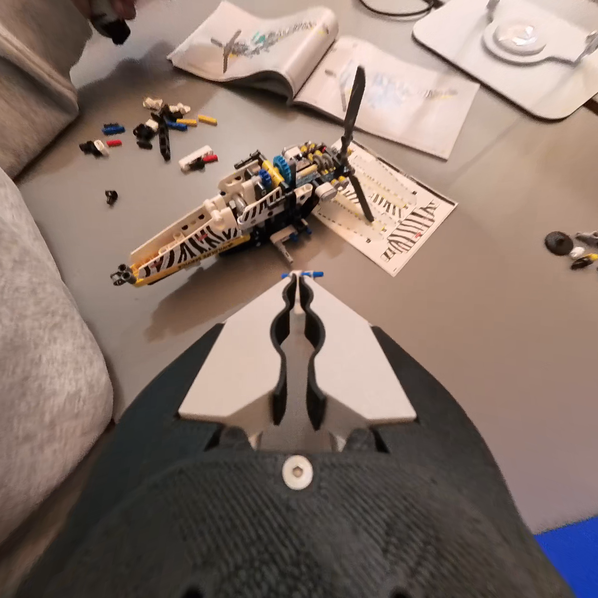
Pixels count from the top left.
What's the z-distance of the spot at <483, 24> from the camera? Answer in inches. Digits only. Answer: 13.0
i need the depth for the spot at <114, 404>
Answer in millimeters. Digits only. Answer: 205
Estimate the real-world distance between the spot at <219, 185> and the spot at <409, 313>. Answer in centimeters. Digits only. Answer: 19.3
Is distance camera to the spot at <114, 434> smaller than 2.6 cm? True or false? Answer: False
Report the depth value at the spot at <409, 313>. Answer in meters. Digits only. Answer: 0.222
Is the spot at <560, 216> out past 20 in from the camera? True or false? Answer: False
